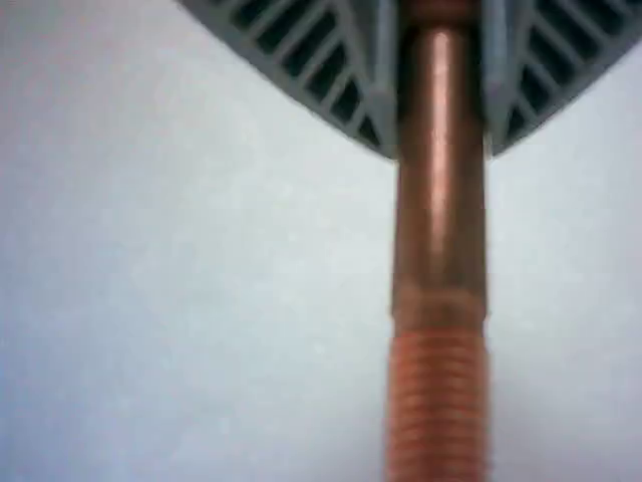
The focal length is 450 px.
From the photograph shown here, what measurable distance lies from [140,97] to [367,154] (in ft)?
0.26

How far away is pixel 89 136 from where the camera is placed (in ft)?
0.52

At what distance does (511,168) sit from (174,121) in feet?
0.39

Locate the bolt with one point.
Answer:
(438, 302)

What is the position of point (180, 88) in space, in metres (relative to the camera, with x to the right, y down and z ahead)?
(-0.047, -0.051, 0.152)

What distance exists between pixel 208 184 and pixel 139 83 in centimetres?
4.0

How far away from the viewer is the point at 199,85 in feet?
0.50

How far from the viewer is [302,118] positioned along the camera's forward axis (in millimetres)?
156

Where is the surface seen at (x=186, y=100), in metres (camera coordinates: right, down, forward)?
(-0.045, -0.047, 0.153)

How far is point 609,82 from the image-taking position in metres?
0.15

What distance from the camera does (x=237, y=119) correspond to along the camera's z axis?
0.512 ft

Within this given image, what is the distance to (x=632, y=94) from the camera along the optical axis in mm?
150

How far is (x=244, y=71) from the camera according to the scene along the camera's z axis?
0.15m

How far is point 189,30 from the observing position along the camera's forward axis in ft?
0.47

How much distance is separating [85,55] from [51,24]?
13 millimetres
